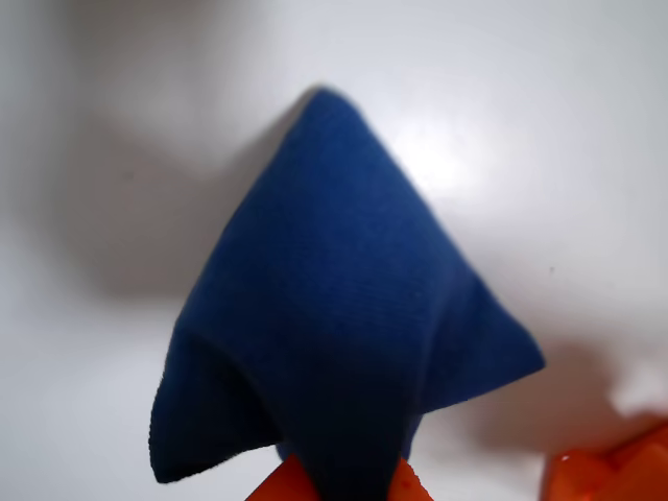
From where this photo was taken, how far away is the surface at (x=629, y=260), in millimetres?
~104 millimetres

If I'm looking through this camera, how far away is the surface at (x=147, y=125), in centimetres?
~9.5 centimetres

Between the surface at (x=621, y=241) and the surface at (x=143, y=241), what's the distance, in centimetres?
~13.7 centimetres

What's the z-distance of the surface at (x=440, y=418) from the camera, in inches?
~5.1 inches

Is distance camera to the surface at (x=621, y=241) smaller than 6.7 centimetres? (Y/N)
N

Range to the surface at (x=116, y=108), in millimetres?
~93 millimetres

